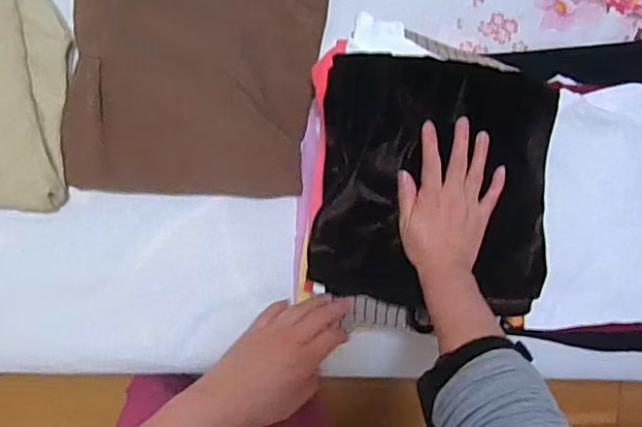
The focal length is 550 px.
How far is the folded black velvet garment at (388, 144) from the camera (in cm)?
57.5
